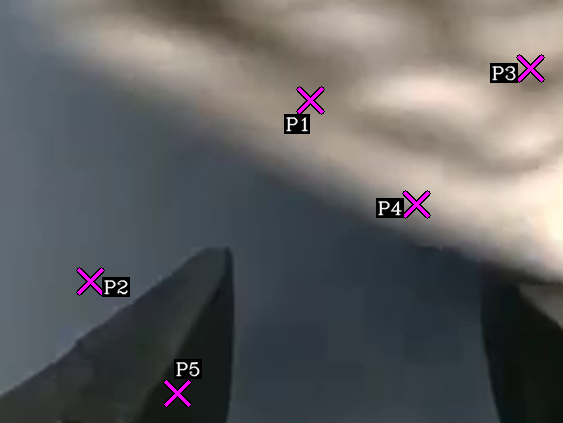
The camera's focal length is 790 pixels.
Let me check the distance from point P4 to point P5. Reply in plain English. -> Around 1.3 inches, point to point.
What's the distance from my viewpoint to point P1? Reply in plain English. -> 3.2 inches.
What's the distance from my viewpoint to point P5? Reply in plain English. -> Estimated at 2.9 inches.
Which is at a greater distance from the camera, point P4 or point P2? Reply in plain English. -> Point P2 is further.
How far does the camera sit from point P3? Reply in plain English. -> Somewhere near 3.3 inches.
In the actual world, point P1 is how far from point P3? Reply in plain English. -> Looks like 0.9 inches.
